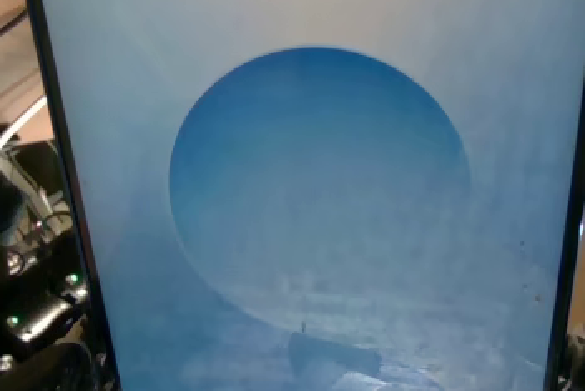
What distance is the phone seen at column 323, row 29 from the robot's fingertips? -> 5.7 centimeters
